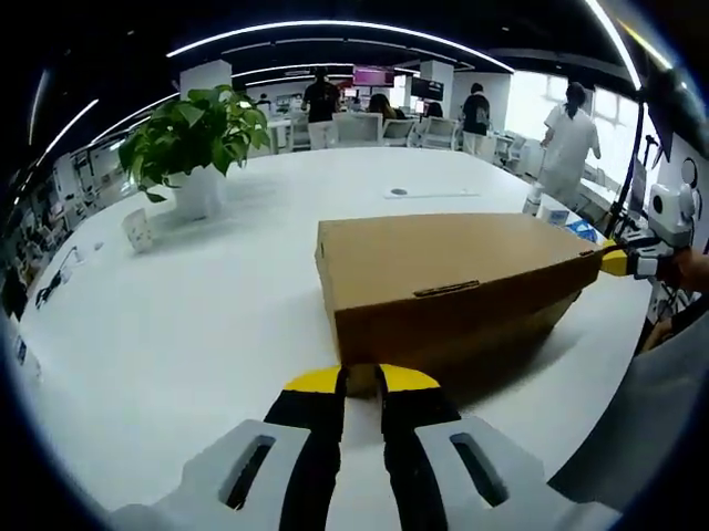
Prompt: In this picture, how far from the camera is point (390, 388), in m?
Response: 0.085

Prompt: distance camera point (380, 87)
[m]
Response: 2.800

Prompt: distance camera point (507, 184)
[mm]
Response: 716

